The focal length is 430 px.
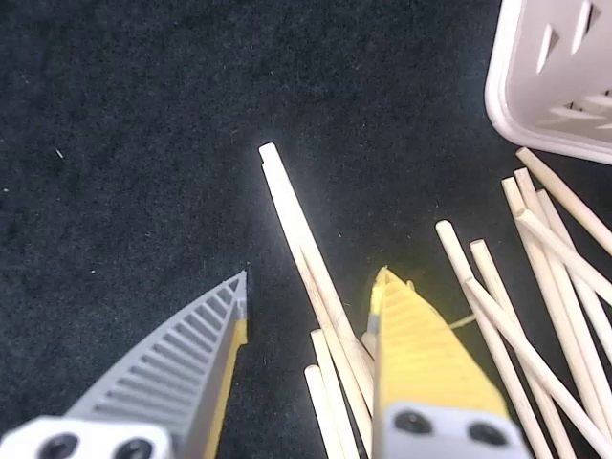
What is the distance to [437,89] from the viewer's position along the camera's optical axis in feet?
0.537

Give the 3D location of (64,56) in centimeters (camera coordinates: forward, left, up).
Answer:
(16.0, 8.5, 6.1)

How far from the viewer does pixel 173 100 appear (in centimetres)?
16.1

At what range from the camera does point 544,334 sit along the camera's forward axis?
0.545ft

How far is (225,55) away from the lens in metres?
0.162

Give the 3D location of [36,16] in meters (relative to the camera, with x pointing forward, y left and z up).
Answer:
(0.160, 0.095, 0.076)

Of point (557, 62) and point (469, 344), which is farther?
point (469, 344)

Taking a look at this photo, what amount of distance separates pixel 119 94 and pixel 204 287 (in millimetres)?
78

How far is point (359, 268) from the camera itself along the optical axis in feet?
0.536

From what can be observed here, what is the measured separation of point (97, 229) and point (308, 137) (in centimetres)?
8.5

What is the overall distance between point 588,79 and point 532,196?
0.056 metres

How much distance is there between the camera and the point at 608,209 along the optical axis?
16.7 centimetres

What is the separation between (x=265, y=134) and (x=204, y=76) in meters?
0.031

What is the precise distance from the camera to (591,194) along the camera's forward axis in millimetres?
166

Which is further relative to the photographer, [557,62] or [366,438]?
[366,438]

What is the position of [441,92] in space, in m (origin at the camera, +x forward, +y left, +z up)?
(0.164, -0.055, 0.049)

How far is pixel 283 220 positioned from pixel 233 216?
0.74 inches

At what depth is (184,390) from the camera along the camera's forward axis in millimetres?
83

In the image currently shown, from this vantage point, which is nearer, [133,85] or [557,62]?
[557,62]

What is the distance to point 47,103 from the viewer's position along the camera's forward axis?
0.526 feet

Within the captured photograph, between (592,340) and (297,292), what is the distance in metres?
0.113
